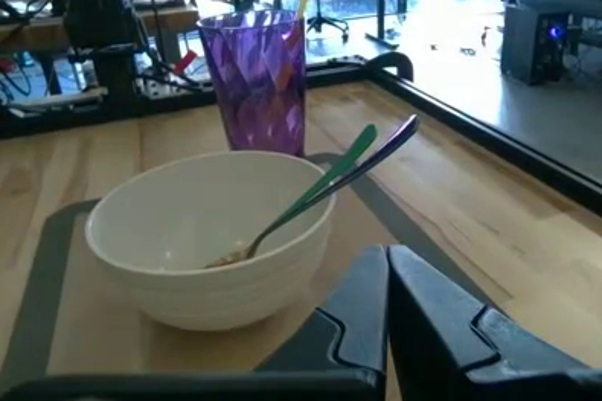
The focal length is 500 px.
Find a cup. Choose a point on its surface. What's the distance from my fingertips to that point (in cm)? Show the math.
Where the fingertips would meet: at (395, 269), depth ~ 10.9 cm
Cup: at (253, 44), depth ~ 38.5 cm
Ahead = object depth - fingertip depth = 38.5 - 10.9 = 27.6 cm
Right of the fingertips ~ -8.4 cm
Down from the fingertips ~ -12.8 cm
Distance = sqrt(ahead**2 + right**2 + down**2) = sqrt(27.6**2 + (-8.4)**2 + (-12.8)**2) = 31.6 cm
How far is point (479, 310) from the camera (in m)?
0.074
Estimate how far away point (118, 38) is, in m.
0.622
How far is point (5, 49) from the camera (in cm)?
145.7
